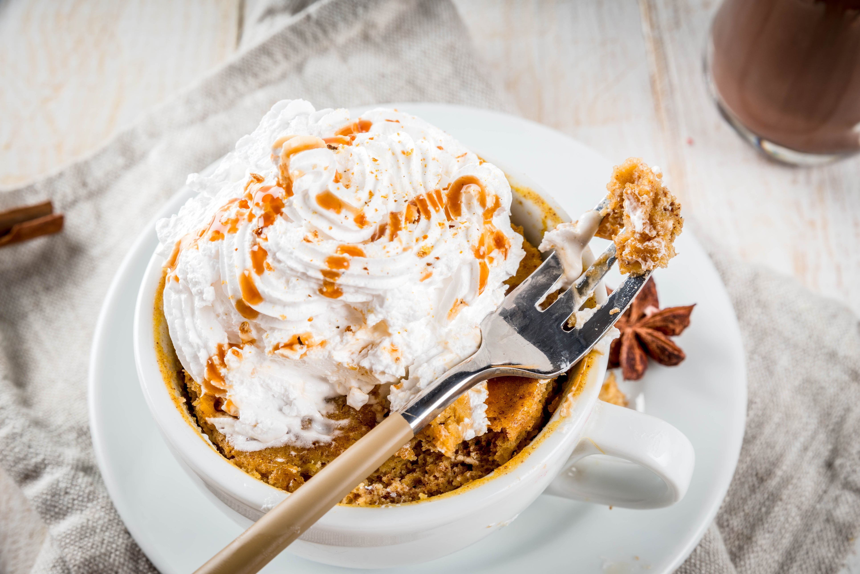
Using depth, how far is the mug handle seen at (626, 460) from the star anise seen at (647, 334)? My estimate is 4.5 cm.
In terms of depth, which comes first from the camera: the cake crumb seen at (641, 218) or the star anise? The cake crumb is closer to the camera.
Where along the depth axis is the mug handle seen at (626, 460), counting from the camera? Maybe 21.7 cm.
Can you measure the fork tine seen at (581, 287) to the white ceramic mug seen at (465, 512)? ~5.7 cm
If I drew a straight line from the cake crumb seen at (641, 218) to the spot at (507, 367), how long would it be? Around 4.3 cm, point to point.
